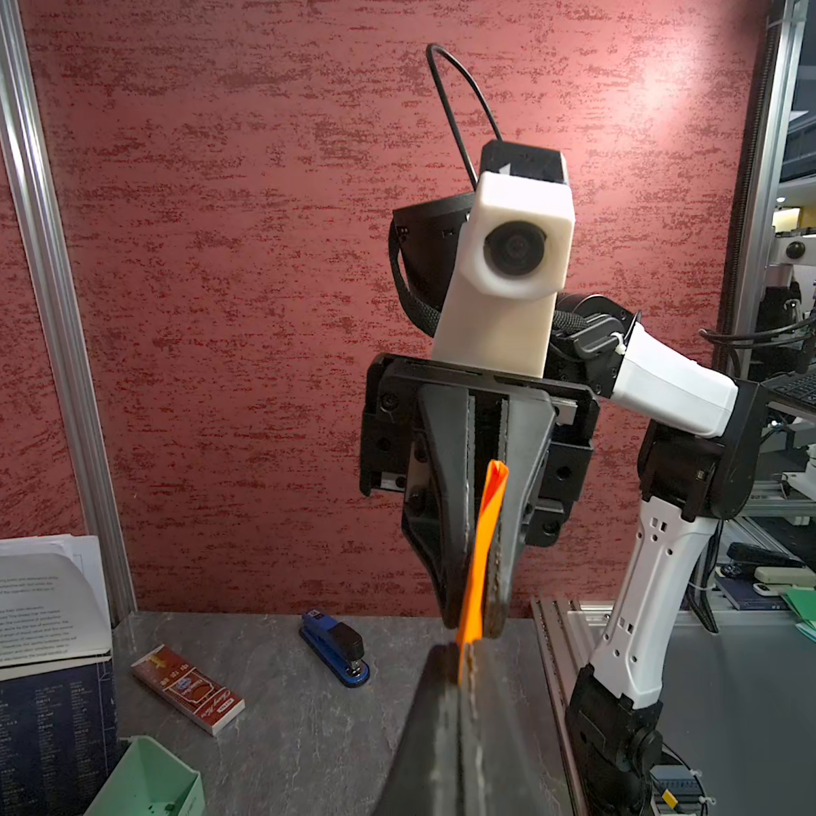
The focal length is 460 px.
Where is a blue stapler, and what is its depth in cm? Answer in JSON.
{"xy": [335, 641], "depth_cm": 68.9}
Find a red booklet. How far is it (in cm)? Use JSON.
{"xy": [162, 670], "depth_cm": 67.2}
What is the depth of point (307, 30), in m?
0.62
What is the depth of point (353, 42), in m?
0.62
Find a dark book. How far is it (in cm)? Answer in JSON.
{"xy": [31, 718], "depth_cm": 44.8}
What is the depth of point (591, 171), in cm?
66.6
